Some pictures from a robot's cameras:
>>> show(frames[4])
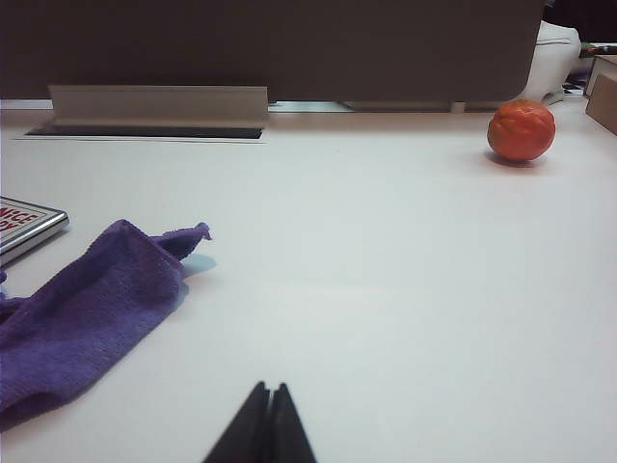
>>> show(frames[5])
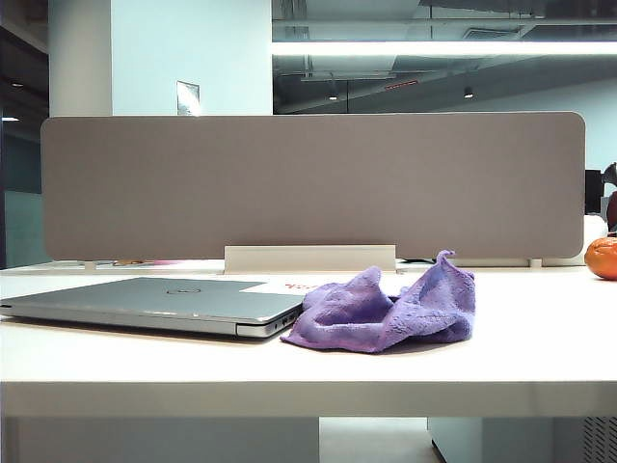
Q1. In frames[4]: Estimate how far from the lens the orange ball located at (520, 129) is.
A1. 52.7 centimeters

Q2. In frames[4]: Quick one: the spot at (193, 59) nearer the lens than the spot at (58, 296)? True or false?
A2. false

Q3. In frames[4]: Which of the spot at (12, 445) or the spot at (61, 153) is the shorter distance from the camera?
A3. the spot at (12, 445)

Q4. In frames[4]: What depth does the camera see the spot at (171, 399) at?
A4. 26.7 centimeters

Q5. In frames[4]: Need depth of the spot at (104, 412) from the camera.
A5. 25.9 centimeters

